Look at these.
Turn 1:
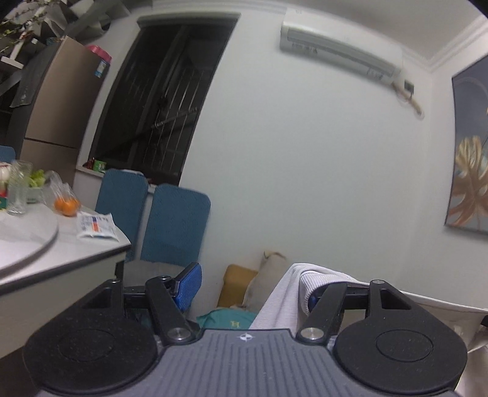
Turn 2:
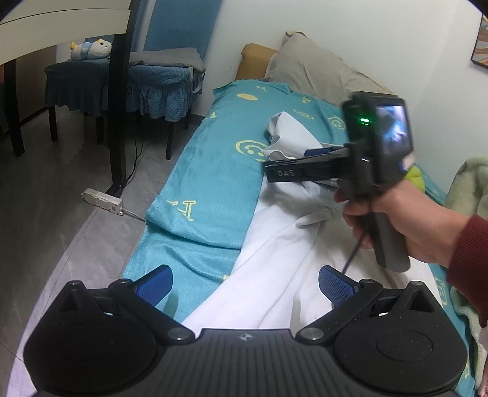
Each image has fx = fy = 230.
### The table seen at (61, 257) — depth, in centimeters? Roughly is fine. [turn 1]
39 centimetres

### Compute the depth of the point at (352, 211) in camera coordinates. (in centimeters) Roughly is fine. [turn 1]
122 centimetres

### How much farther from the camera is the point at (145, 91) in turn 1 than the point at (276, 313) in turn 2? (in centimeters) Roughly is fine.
121 centimetres

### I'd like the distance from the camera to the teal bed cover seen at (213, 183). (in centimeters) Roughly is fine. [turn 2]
33 centimetres

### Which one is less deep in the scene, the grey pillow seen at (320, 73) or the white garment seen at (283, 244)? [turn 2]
the white garment

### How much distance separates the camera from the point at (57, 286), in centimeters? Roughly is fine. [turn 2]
47 centimetres

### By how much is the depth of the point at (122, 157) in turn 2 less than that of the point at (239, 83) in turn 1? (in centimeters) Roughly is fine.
50 centimetres

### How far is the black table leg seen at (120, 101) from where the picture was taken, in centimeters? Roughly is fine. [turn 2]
57 centimetres

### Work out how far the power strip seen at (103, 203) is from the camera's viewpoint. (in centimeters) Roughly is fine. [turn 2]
70 centimetres

